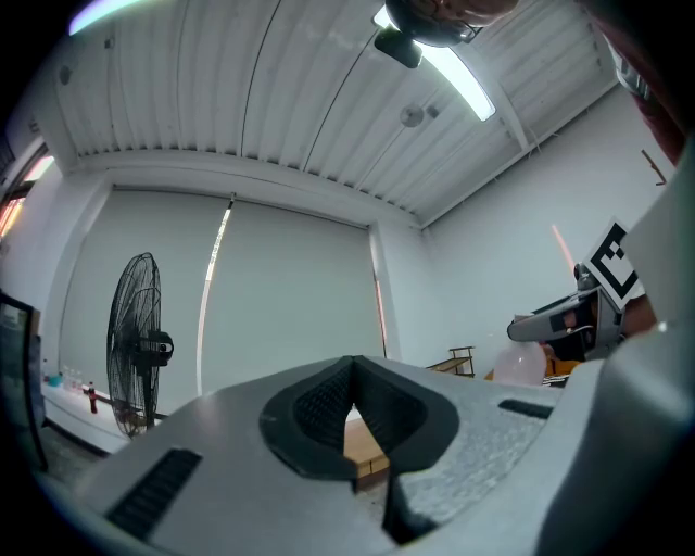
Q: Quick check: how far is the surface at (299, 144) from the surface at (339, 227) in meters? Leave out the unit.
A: 1.07
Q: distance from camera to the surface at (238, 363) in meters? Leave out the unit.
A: 1.05
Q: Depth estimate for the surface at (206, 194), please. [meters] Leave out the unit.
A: 1.35
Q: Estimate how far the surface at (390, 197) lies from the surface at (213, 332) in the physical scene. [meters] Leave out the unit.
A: 2.61
